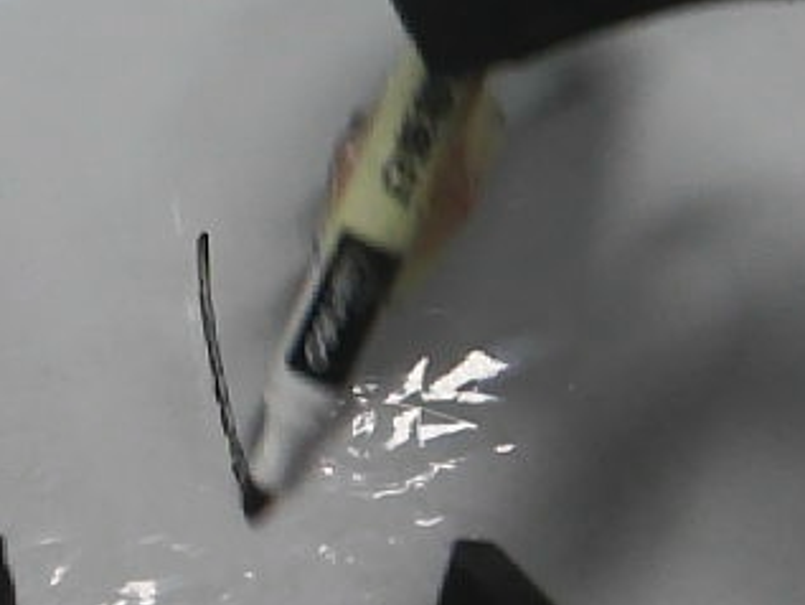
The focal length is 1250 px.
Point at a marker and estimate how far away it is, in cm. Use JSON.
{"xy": [422, 115], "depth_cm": 21.5}
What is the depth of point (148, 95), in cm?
25.6
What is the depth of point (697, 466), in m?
0.291
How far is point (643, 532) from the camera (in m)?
0.278
